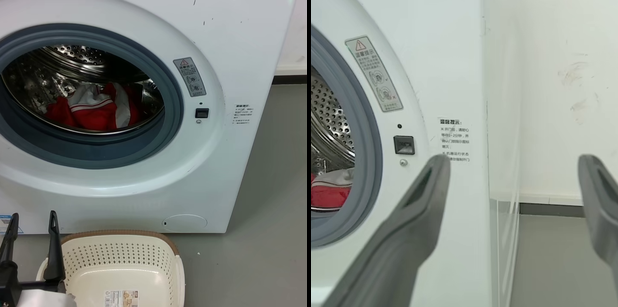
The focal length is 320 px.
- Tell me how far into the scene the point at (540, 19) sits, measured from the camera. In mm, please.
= 842
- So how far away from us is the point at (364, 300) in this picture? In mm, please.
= 67
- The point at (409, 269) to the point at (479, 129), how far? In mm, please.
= 258
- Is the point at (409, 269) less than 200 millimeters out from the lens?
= yes
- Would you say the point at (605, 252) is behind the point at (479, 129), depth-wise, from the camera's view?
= no
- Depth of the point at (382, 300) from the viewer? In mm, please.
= 68
